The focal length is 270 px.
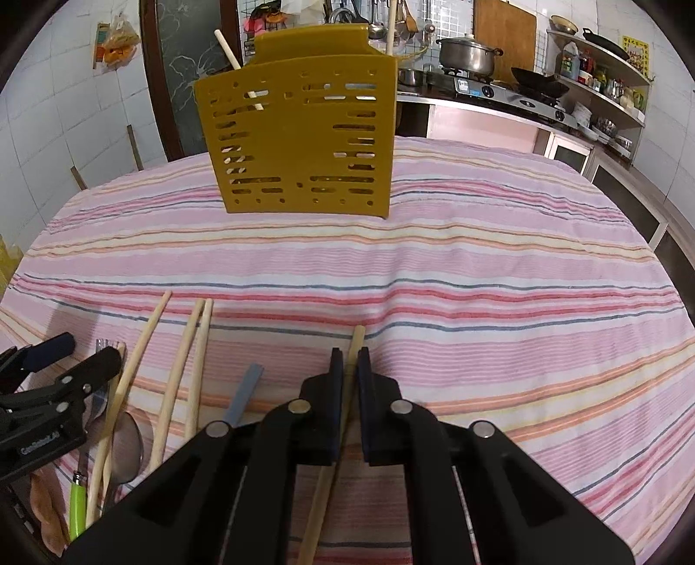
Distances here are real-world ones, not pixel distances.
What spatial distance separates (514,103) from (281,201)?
3.644 feet

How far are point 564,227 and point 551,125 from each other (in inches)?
41.18

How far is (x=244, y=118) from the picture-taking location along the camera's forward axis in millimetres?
160

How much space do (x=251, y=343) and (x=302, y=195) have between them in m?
0.129

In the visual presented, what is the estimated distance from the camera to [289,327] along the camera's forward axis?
0.140m

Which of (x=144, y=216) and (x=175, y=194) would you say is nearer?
(x=144, y=216)

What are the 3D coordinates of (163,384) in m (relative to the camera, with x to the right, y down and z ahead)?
(-0.103, 0.055, 0.115)

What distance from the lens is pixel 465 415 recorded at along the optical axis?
10.5 cm

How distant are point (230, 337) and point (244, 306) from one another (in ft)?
0.071

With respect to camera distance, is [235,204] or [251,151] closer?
[251,151]

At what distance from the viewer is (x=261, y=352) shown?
0.427ft

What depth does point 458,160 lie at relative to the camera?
0.277 m

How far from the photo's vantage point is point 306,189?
0.667 ft

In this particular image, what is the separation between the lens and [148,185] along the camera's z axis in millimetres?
286

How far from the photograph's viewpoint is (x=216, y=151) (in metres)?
0.181

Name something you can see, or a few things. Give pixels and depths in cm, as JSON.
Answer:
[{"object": "stove", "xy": [513, 93], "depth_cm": 71.3}, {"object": "striped cloth", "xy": [478, 304], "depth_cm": 14.5}, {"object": "yellow slotted holder", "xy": [300, 144], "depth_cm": 17.4}, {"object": "single chopstick", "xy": [323, 491], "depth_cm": 8.6}]

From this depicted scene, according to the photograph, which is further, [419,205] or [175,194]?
[175,194]

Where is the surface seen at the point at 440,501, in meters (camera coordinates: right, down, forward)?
(0.019, 0.045, 0.040)
